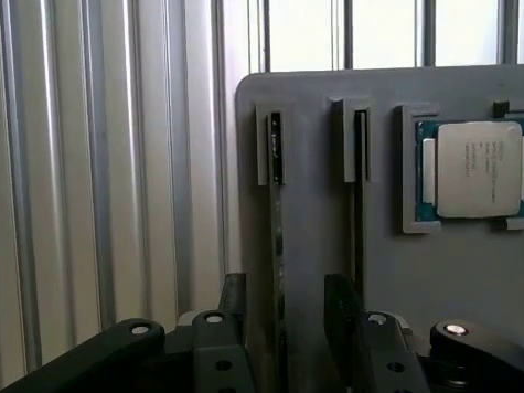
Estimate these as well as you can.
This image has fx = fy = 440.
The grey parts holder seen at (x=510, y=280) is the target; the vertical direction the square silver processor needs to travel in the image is down.
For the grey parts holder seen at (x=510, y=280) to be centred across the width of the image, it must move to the left.
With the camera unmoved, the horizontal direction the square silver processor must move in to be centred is left.
